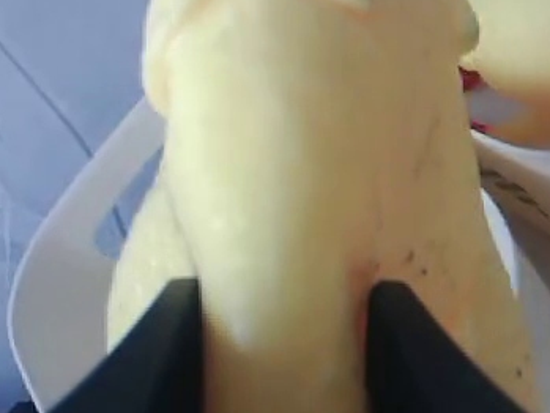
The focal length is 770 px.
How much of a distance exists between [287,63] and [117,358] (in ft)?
0.157

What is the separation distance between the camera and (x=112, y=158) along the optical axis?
0.415 metres

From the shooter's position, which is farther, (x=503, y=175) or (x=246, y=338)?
(x=503, y=175)

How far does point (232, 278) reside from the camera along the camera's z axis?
0.356 ft

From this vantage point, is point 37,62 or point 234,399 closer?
point 234,399

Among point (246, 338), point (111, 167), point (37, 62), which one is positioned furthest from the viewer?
point (37, 62)

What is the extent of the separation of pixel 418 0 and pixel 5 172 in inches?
19.09

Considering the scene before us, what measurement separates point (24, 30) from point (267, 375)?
1.522 ft

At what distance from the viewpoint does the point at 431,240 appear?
137 mm

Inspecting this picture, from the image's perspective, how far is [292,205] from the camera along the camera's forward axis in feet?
0.359

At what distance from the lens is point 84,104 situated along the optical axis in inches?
22.40

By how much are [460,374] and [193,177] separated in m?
0.046

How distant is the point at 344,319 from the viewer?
0.364ft

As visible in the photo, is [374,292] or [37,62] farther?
[37,62]

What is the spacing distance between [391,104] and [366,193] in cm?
1.7

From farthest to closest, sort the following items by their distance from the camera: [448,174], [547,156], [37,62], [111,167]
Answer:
[37,62]
[111,167]
[547,156]
[448,174]

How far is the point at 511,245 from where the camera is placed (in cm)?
25.1

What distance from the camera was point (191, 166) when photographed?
4.48 inches

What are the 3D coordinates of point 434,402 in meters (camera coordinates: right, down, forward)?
(0.017, 0.020, 0.084)

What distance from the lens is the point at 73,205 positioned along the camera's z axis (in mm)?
413

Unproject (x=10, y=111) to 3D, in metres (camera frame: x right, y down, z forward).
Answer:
(-0.185, -0.067, 0.541)

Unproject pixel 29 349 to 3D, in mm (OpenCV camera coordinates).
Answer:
(-115, 66, 375)

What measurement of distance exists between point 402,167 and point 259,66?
0.032 metres
